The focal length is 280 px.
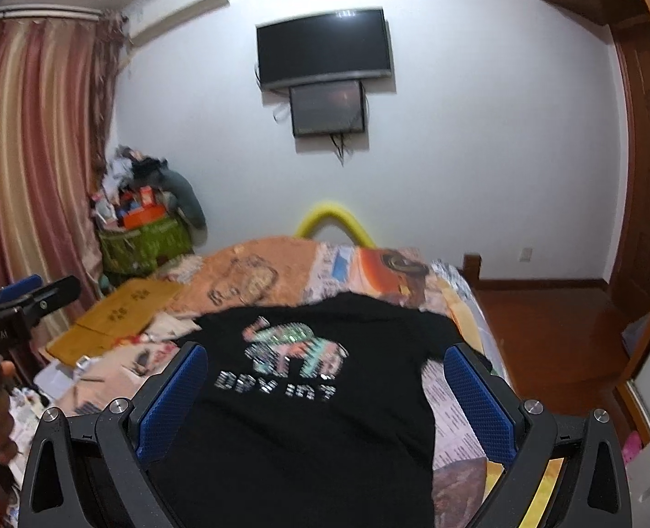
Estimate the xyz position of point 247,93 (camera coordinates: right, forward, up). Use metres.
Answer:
(-0.464, 1.436, 1.025)

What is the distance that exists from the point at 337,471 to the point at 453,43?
5.994 ft

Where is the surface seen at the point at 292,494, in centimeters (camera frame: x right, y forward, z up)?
(-3.3, 22.1, -23.9)

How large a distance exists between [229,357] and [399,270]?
0.522 metres

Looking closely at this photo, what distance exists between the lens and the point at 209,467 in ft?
0.798

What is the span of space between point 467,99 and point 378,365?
4.963ft

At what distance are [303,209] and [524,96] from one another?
154.4 centimetres

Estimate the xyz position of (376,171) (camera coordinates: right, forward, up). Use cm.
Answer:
(28.4, 150.0, 51.3)

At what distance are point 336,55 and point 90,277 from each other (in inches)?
78.59

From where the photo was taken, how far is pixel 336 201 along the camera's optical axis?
1.610m

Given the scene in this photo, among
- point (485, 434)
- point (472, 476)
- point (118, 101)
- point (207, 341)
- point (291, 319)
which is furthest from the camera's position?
point (118, 101)

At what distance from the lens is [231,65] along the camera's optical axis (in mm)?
1373

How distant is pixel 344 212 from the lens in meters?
1.615

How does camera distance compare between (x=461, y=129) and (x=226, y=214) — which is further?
(x=226, y=214)

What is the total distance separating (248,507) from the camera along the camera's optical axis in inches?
7.91

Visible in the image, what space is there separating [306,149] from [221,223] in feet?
2.476

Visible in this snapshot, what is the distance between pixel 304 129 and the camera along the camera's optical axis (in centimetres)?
140.3

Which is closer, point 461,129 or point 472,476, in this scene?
point 472,476

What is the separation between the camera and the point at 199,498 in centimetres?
20.1

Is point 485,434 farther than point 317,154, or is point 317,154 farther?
point 317,154

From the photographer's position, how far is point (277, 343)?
1.560 feet

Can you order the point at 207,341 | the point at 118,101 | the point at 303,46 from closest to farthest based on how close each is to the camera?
the point at 207,341 < the point at 303,46 < the point at 118,101

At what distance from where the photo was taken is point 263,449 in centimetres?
27.8
